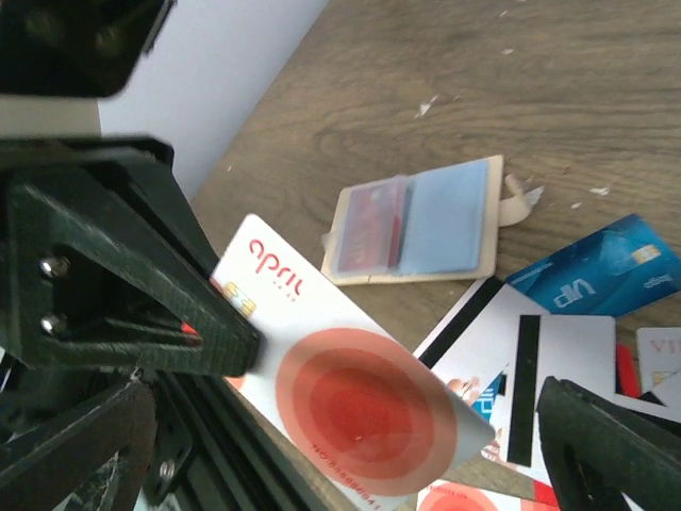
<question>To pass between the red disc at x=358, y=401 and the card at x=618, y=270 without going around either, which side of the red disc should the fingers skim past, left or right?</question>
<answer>right</answer>
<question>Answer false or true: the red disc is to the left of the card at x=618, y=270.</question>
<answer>true</answer>
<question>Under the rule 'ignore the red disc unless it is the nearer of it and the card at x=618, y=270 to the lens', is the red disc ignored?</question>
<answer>no</answer>
